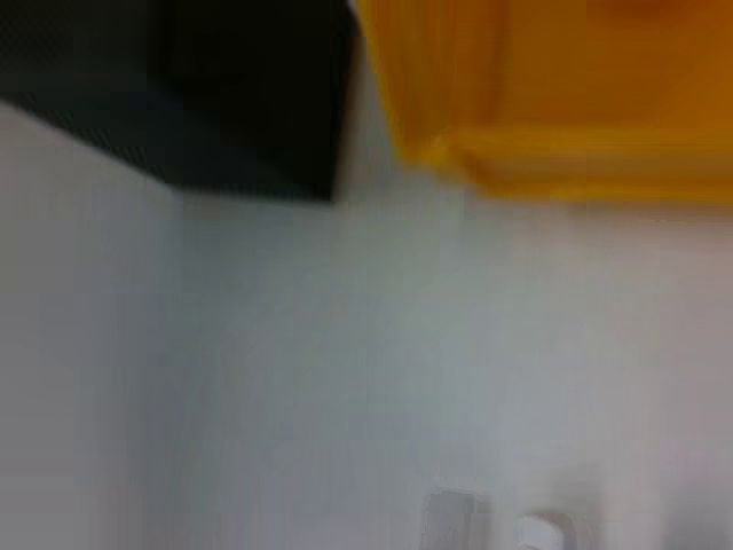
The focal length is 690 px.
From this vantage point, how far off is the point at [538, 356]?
22 centimeters or so.
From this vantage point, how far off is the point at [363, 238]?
25 centimeters or so.
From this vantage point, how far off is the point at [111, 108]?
19 centimeters or so.
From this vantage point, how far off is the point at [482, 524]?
22 centimeters or so.
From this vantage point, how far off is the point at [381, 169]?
25 centimeters or so.
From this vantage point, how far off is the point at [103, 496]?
27 centimeters or so.
